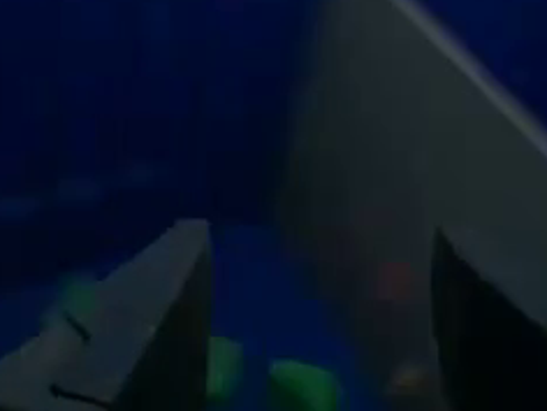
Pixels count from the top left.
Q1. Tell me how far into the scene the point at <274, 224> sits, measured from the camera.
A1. ~42.7 centimeters.

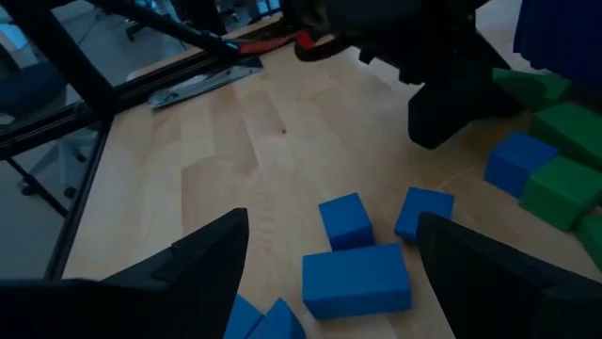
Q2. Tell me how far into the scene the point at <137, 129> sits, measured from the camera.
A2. ~44.7 centimeters.

